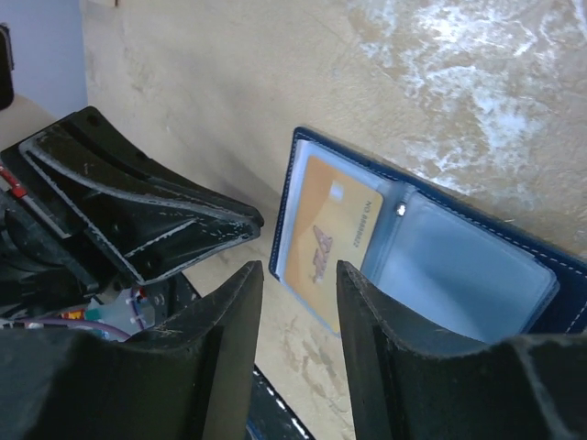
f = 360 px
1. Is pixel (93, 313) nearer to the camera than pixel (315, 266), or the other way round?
pixel (315, 266)
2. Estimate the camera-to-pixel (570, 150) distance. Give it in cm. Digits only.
11.6
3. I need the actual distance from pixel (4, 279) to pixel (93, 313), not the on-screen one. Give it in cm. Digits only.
51.2
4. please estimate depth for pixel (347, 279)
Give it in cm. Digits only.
11.9
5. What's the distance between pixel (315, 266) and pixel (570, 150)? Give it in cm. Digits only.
12.7
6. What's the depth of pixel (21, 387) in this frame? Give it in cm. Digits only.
3.1
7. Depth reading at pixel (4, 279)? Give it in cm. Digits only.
24.7
